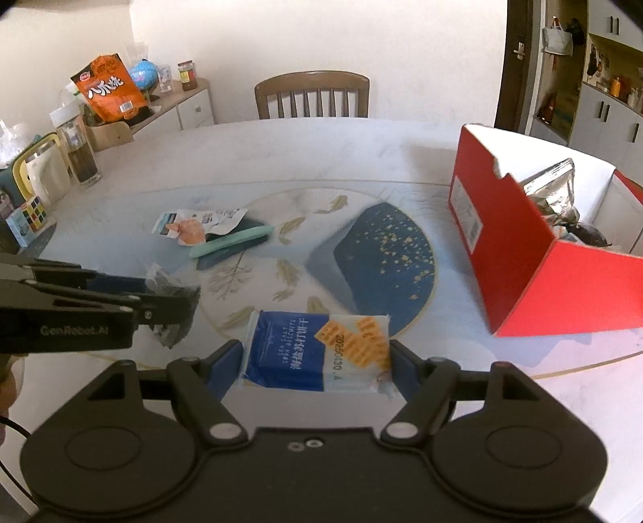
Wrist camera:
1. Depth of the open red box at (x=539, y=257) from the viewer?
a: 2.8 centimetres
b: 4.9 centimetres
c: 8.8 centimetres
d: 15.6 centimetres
d
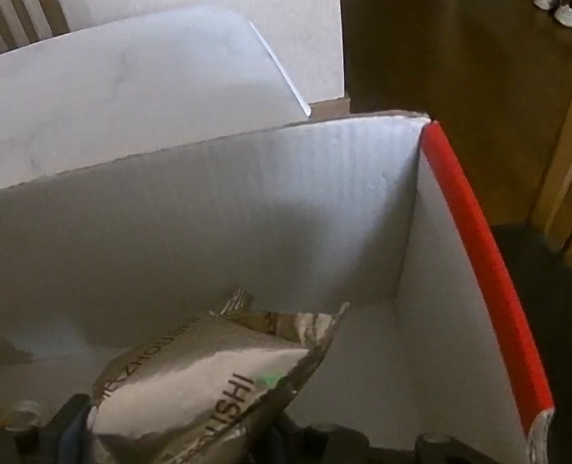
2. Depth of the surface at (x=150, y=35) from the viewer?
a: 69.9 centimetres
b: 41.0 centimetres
b
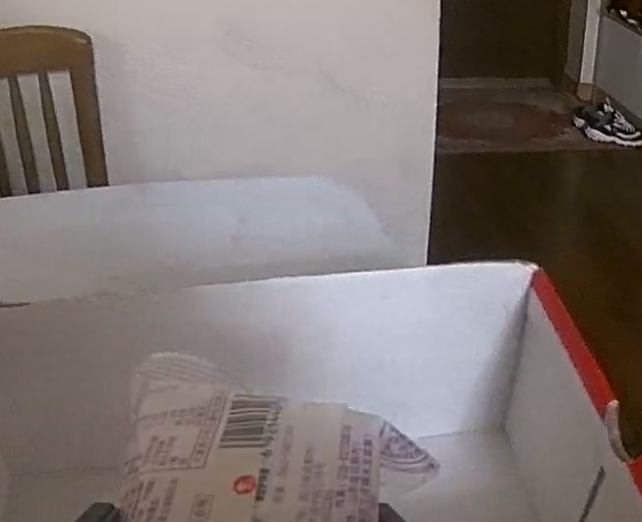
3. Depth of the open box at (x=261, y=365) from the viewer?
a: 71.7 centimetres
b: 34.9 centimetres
b
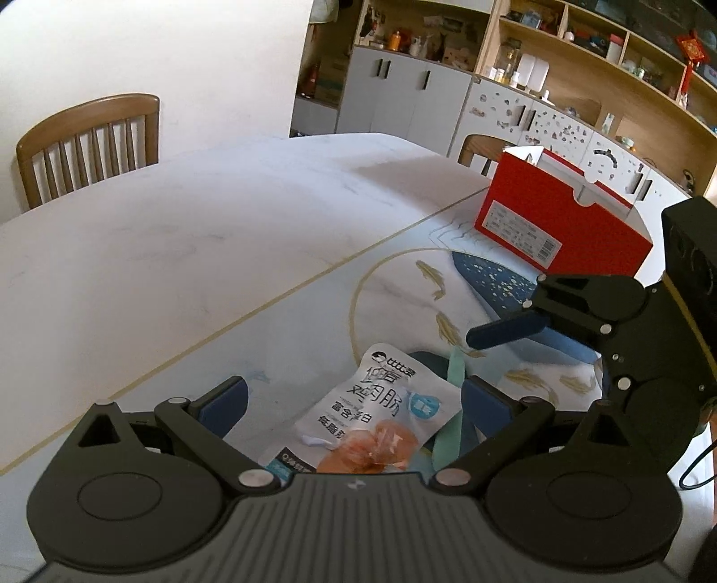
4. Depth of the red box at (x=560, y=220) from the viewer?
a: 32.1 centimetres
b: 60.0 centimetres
a
